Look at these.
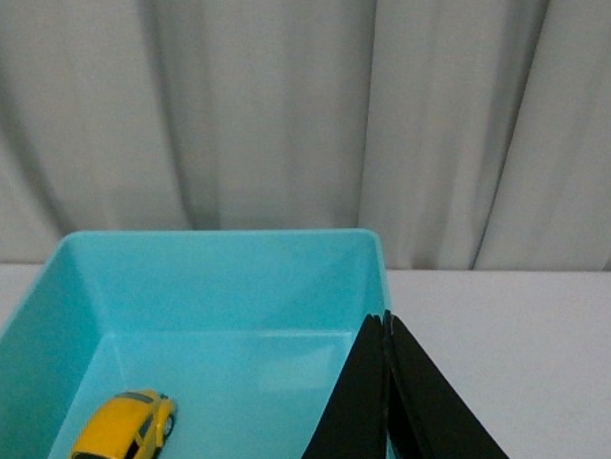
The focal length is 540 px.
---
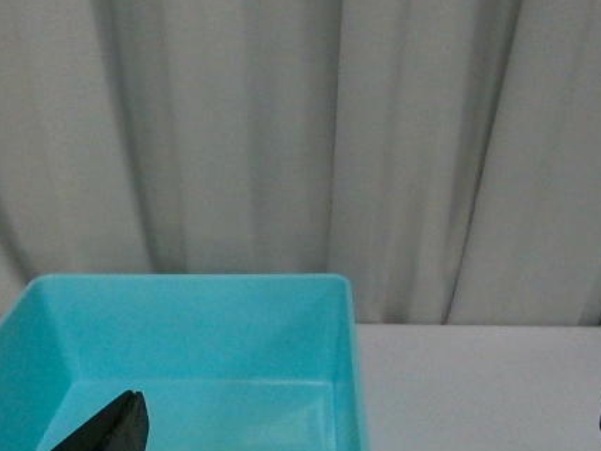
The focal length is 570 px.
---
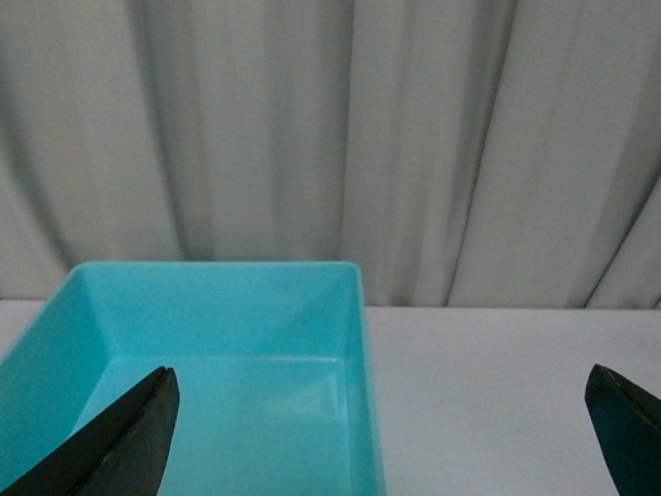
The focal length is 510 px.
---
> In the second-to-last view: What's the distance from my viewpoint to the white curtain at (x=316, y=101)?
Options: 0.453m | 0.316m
0.453m
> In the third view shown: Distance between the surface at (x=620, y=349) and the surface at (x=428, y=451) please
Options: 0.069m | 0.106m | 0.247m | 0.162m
0.247m
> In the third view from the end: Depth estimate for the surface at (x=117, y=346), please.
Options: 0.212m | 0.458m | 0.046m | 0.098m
0.458m
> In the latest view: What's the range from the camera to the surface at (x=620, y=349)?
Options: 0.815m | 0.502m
0.502m
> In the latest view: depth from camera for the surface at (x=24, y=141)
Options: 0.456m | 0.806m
0.456m
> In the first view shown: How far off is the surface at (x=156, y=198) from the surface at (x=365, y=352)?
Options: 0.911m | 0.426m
0.426m
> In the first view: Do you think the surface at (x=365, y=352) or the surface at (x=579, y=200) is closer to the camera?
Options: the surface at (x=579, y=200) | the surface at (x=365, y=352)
the surface at (x=365, y=352)
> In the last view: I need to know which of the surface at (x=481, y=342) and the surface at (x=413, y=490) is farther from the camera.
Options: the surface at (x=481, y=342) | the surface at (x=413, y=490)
the surface at (x=481, y=342)
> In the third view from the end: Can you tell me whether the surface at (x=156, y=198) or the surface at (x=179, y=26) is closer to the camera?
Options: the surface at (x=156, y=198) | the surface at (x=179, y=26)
the surface at (x=179, y=26)
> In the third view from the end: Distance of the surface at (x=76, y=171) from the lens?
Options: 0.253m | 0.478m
0.478m
